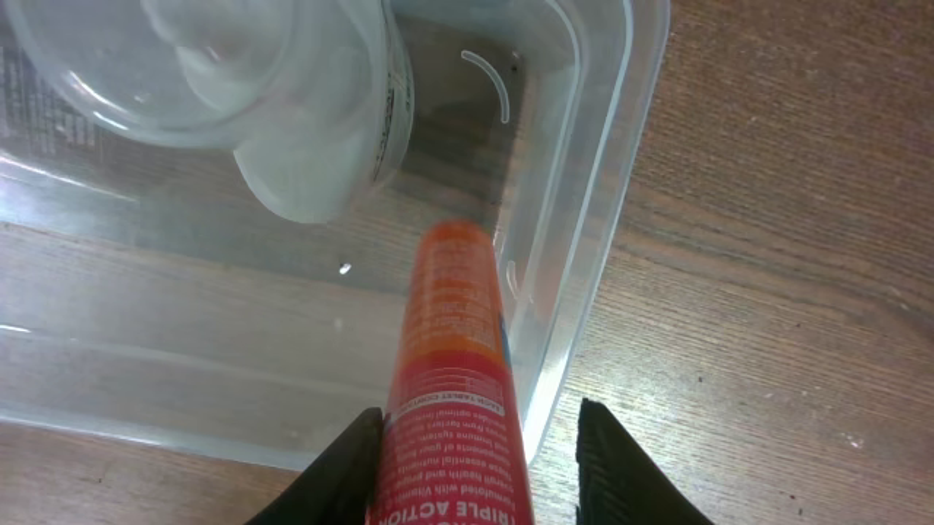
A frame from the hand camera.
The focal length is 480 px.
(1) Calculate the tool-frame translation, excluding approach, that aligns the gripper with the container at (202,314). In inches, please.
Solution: 4.7 inches to the left, 1.6 inches down
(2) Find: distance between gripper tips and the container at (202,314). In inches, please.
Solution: Approximately 6.7 inches
